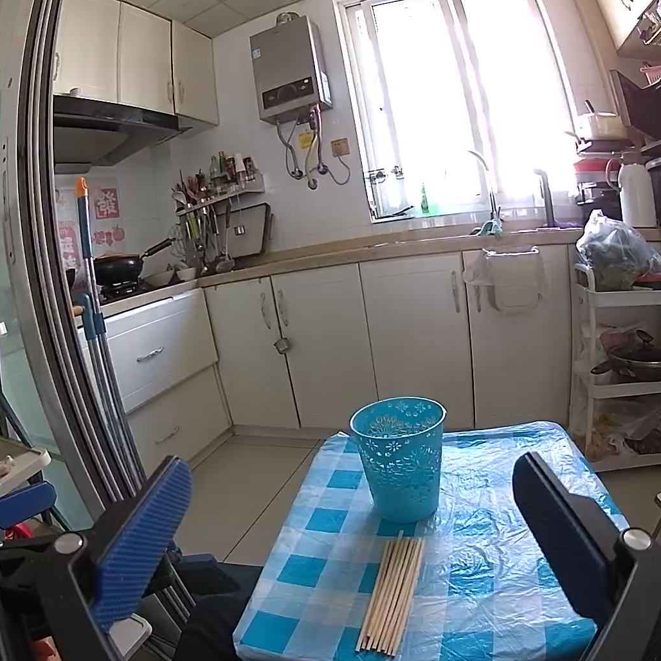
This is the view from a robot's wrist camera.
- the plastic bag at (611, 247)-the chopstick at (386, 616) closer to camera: The chopstick
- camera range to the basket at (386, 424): 60.2cm
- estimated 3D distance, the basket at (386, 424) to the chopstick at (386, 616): 29.5cm
